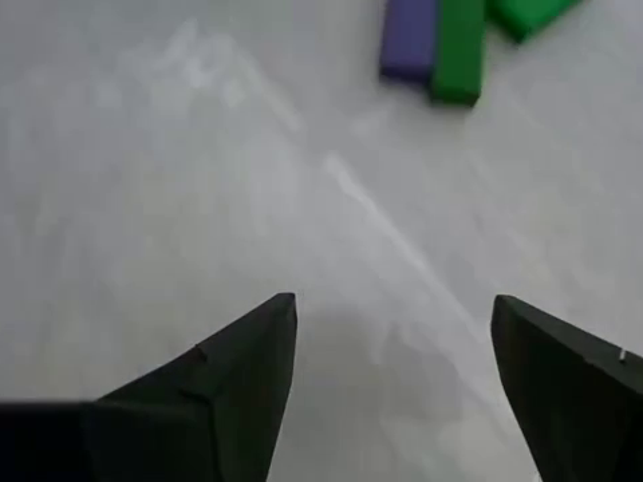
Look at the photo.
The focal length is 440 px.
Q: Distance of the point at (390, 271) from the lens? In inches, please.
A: It's 7.7 inches away.
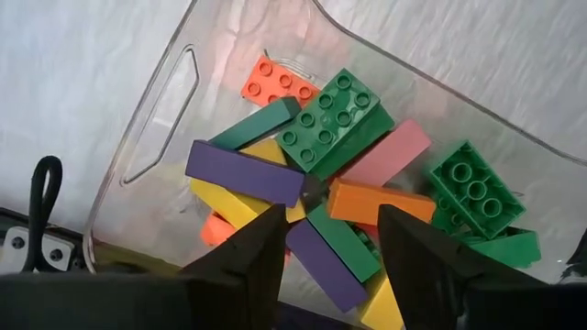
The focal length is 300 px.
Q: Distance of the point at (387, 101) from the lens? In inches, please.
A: It's 9.4 inches away.
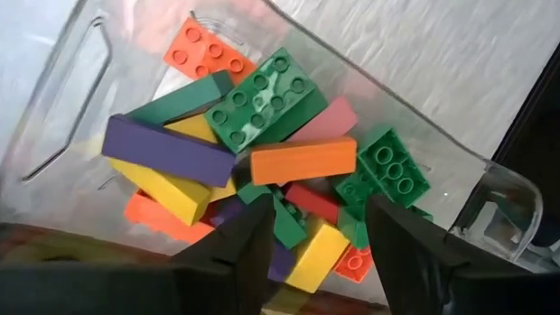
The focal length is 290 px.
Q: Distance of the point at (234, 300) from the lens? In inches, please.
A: It's 2.4 inches away.
